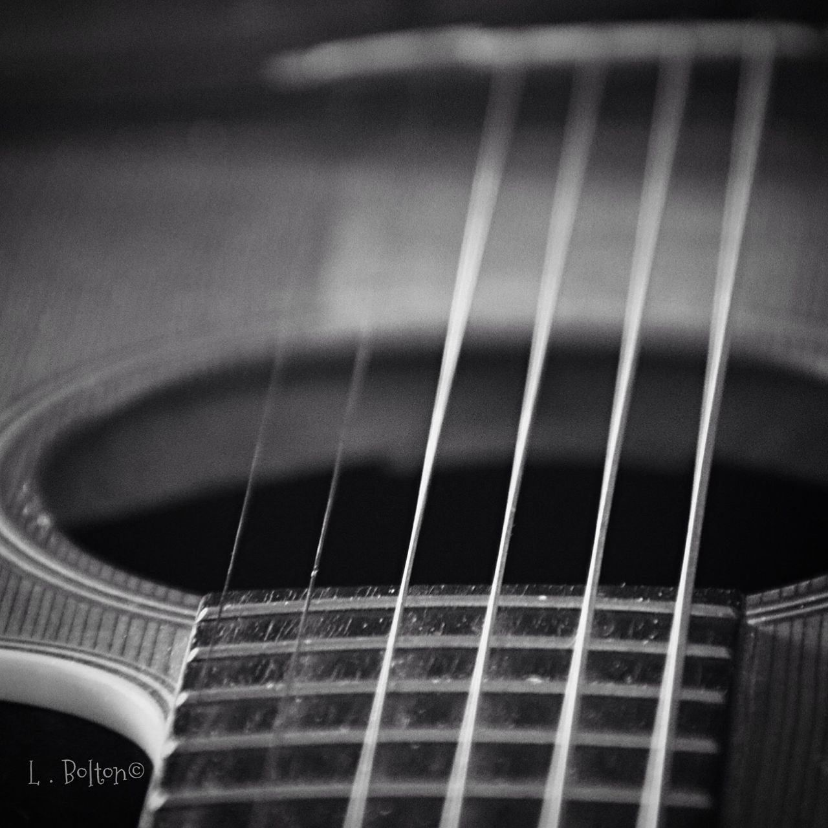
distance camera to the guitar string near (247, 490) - 19.2 cm
